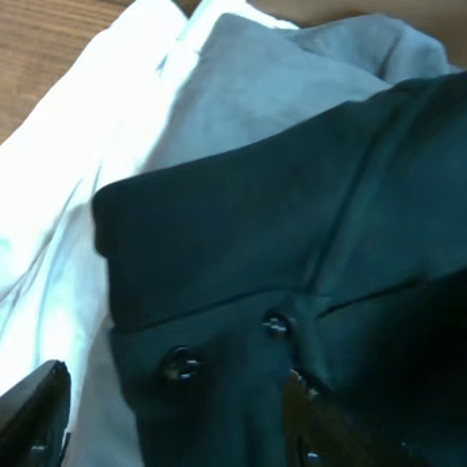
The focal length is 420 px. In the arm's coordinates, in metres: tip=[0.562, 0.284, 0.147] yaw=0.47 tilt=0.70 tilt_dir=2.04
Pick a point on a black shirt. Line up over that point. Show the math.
Black shirt: at (372, 247)
Going straight down, the gripper lands at: (175, 366)
Error right in the picture ≈ 0.071 m
Error up in the picture ≈ 0.042 m
Picture right, in the arm's axes = (cos(yaw), sin(yaw)) = (cos(0.47), sin(0.47)) = (0.892, 0.453)
Picture up, in the arm's axes = (-sin(yaw), cos(yaw)) = (-0.453, 0.892)
Move = error right · picture right + error up · picture up = 0.071 · (0.892, 0.453) + 0.042 · (-0.453, 0.892) = (0.044, 0.070) m
Goal = tip + move = (0.562, 0.284) + (0.044, 0.070) = (0.606, 0.354) m
Length of the move = √(0.044² + 0.070²) = 0.083 m
Already lined up (within 0.02 m)? 0.083 ≥ 0.02, so no
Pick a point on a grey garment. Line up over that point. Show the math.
Grey garment: at (267, 90)
Going straight down, the gripper lands at: (175, 366)
Error right in the picture ≈ 0.042 m
Error up in the picture ≈ 0.122 m
Picture right, in the arm's axes = (cos(yaw), sin(yaw)) = (cos(0.47), sin(0.47)) = (0.892, 0.453)
Picture up, in the arm's axes = (-sin(yaw), cos(yaw)) = (-0.453, 0.892)
Move = error right · picture right + error up · picture up = 0.042 · (0.892, 0.453) + 0.122 · (-0.453, 0.892) = (-0.018, 0.128) m
Goal = tip + move = (0.562, 0.284) + (-0.018, 0.128) = (0.544, 0.412) m
Length of the move = √((-0.018)² + 0.128²) = 0.129 m
Already lined up (within 0.02 m)? 0.129 ≥ 0.02, so no
